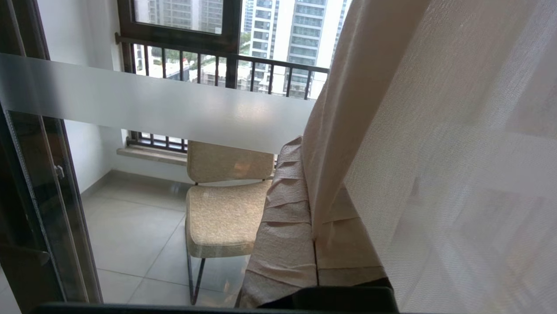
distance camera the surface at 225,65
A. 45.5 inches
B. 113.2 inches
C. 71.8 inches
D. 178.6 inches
C
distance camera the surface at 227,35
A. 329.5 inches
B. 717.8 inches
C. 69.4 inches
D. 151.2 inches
C
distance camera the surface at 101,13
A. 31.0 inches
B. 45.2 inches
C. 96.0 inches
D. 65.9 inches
D
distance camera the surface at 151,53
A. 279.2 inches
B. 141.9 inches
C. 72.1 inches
C
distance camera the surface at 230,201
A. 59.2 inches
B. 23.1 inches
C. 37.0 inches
A
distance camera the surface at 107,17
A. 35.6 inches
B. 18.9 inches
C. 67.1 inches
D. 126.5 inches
C
